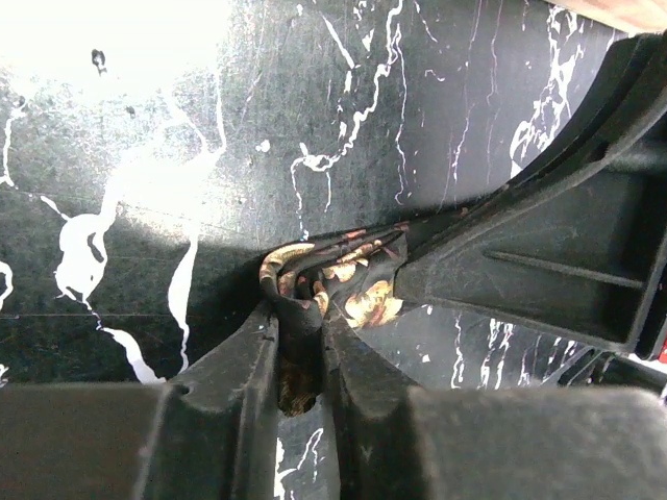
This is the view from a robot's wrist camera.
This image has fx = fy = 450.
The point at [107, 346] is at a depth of 113 millimetres.
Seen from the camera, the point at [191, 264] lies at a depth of 124 millimetres.
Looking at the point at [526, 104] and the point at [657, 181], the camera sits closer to the point at [657, 181].
